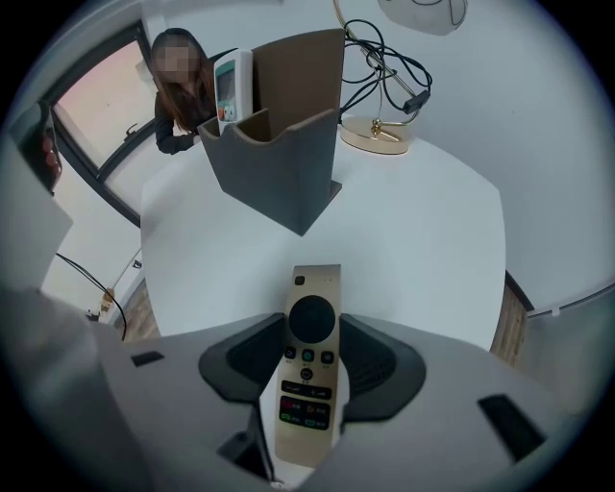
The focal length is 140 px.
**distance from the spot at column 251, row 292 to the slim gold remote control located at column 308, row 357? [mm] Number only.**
75

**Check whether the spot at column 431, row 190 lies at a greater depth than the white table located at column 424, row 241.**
yes

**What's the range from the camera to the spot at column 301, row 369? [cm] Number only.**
9

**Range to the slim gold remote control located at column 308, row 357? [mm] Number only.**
94

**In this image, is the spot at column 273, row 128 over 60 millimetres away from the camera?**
yes

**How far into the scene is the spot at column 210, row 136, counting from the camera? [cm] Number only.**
12

